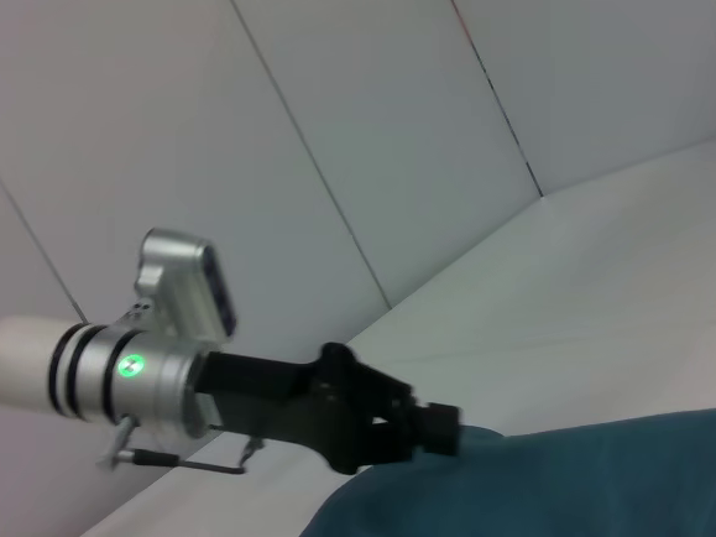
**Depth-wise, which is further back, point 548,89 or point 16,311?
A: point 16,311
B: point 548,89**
B

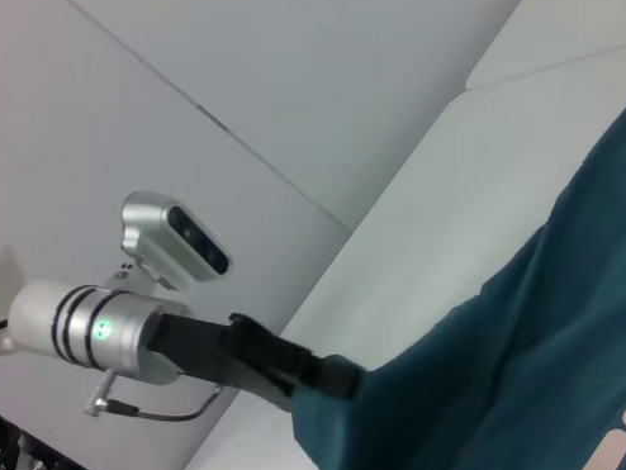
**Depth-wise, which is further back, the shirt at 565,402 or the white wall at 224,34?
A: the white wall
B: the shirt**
A

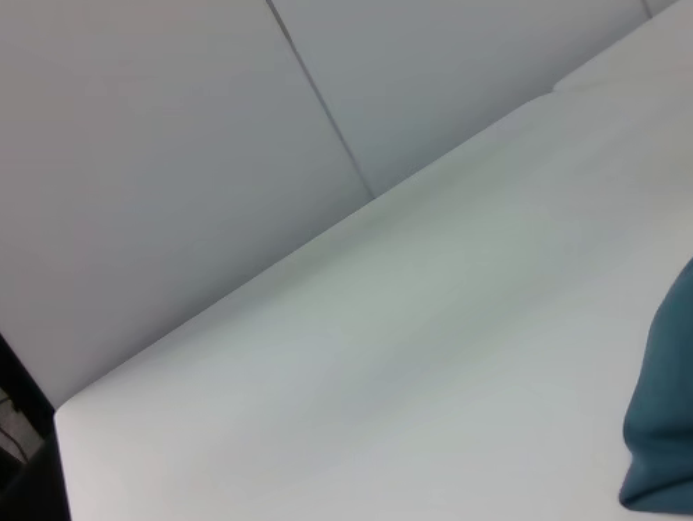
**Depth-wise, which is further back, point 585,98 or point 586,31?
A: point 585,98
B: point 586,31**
B

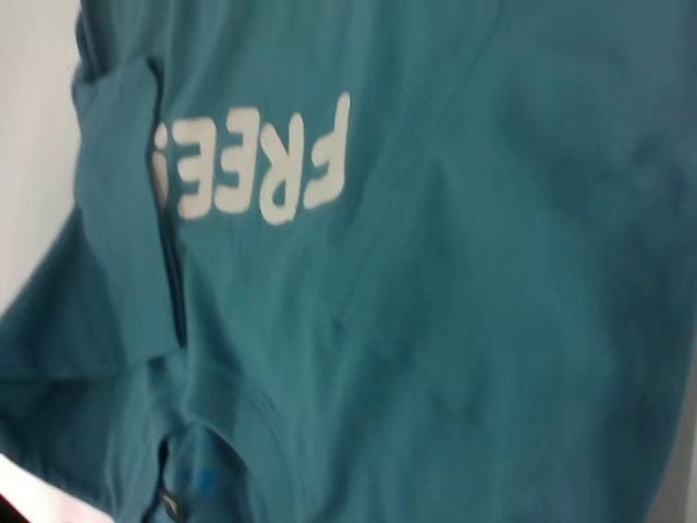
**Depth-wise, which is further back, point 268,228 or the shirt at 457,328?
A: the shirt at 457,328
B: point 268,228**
B

